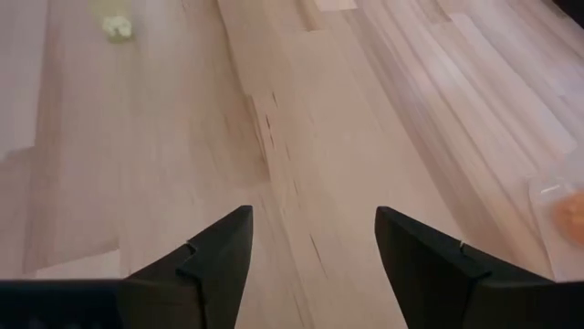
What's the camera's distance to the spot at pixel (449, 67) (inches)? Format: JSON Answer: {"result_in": 10.7}
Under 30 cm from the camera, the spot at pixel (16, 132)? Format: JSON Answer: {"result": true}
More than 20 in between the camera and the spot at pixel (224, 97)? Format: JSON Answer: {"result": false}
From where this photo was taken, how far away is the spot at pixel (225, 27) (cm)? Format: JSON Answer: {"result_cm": 26.0}
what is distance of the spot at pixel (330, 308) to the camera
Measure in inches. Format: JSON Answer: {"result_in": 6.4}
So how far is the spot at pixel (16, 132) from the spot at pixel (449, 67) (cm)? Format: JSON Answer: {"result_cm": 34.1}
